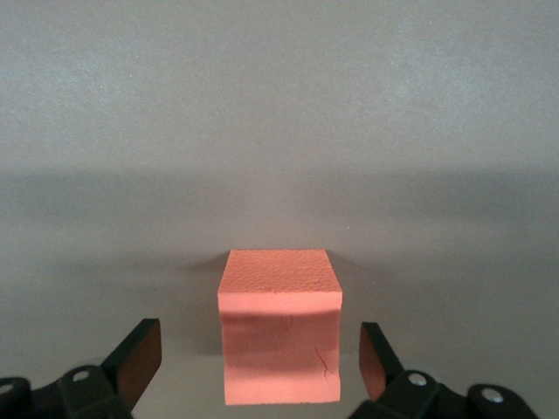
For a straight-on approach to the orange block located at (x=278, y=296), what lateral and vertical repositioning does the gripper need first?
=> right: 0.9 cm, up: 2.7 cm
